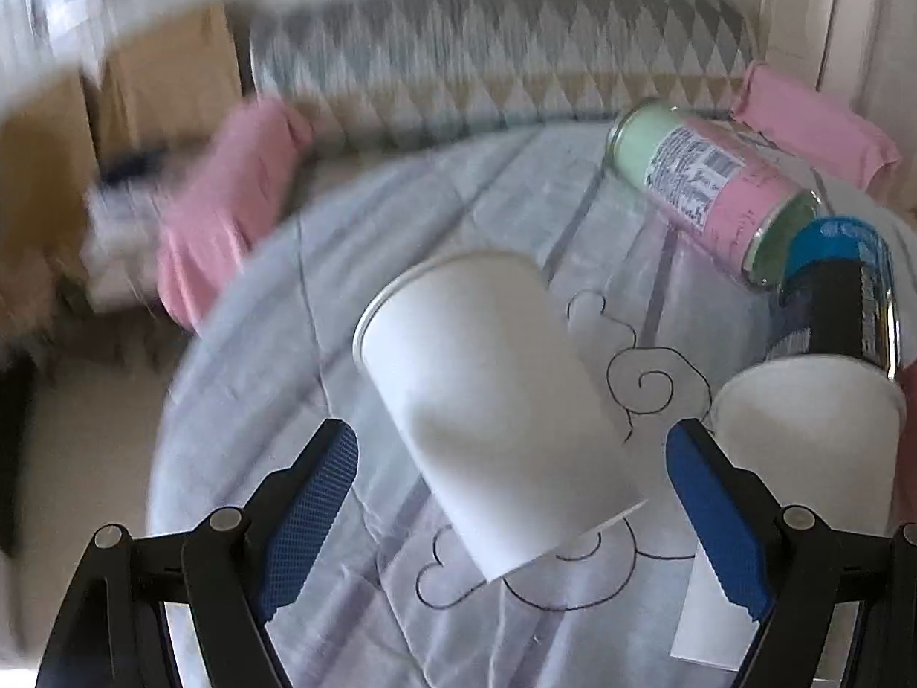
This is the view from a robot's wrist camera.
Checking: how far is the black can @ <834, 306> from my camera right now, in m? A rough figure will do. Approximately 0.14 meters.
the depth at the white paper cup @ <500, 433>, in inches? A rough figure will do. I'd say 4 inches.
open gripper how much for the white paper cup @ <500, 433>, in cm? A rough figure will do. roughly 5 centimeters
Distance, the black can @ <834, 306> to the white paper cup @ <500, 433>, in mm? Roughly 134 millimeters.
